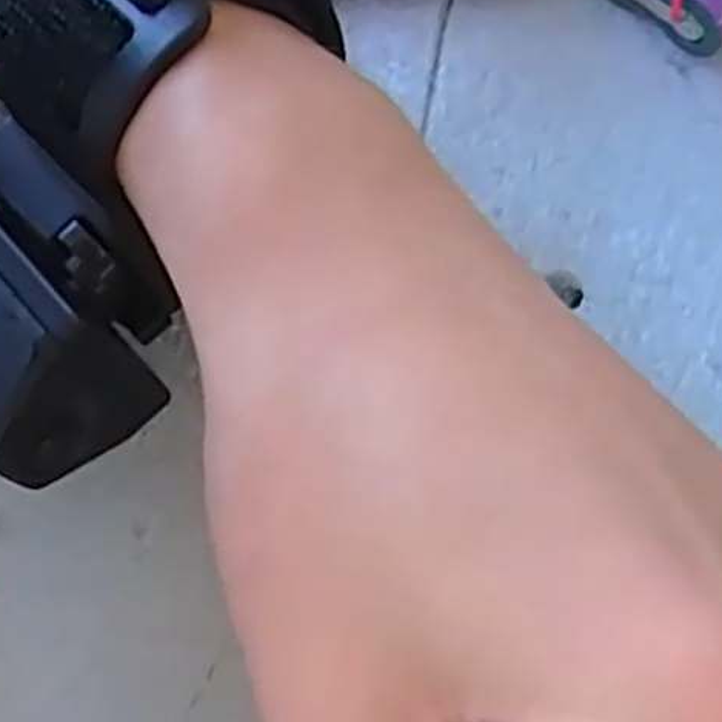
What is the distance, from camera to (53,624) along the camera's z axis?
0.636ft

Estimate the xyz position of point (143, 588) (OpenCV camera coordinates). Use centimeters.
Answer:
(-4.0, 4.1, 19.5)

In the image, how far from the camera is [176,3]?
14.4 centimetres

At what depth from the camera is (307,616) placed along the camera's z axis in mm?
129

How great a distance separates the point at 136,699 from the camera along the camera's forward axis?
0.191 metres

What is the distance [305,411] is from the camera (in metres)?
0.126

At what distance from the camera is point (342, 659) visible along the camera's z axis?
128mm

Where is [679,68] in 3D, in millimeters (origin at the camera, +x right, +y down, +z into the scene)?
(73, -67, 227)

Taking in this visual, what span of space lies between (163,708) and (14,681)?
2.7cm

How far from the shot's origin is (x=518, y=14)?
23.1cm

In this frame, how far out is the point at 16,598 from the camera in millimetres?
195

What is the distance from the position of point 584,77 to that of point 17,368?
0.452 ft

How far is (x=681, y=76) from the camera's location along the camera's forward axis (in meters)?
0.227

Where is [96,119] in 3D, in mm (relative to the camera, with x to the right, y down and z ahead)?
(-39, -36, 149)
